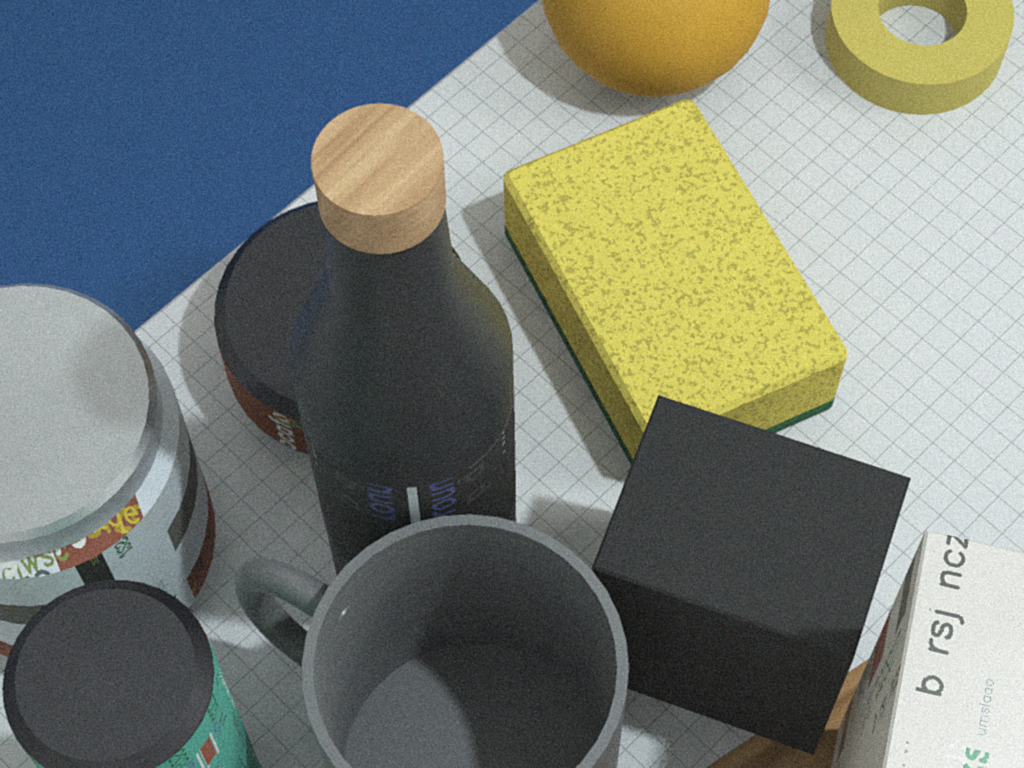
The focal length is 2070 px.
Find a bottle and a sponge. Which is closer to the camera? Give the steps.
Bottle: at (398, 344), depth ≈ 51.3 cm
Sponge: at (670, 278), depth ≈ 67.5 cm
Comparison: 51.3 < 67.5
Closer: bottle
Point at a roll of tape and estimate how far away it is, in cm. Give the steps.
Location: (914, 66)
Edges: (829, 57), (1003, 57)
Size in pixels = 1003 - 829 = 174 px
True size ≈ 6.2 cm
Distance from the camera = focal length × true size / size in pixels = 2070 × 6.2 / 174 = 73.8 cm
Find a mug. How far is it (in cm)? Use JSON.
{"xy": [452, 649], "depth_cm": 65.4}
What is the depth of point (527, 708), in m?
0.646
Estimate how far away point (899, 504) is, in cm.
58.1
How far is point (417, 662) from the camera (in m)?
0.653
